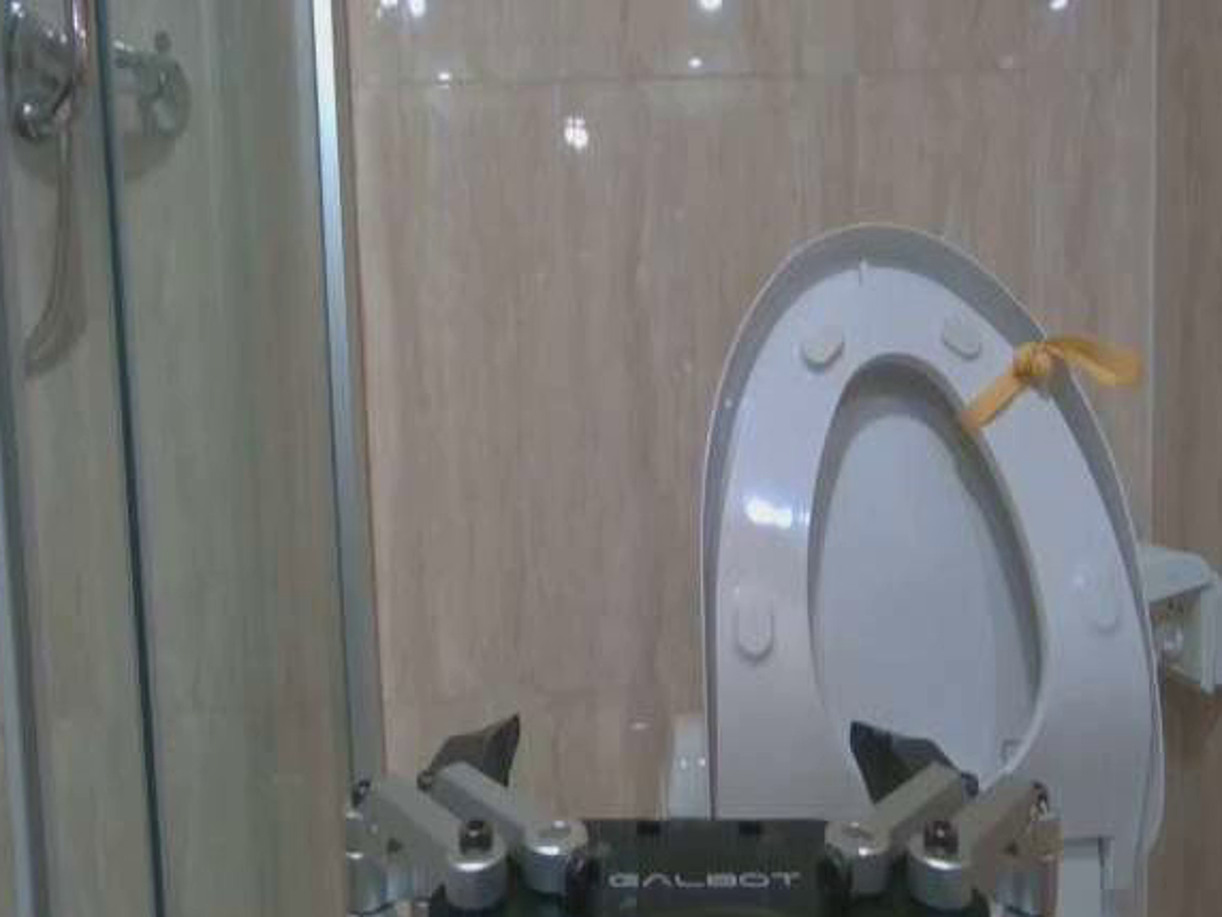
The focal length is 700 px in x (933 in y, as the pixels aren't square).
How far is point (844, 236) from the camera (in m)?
0.654
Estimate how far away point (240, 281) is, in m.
0.841
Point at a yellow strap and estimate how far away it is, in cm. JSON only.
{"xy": [1116, 372], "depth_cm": 59.8}
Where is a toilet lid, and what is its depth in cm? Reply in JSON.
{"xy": [913, 576], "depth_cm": 64.3}
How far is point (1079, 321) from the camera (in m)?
0.927
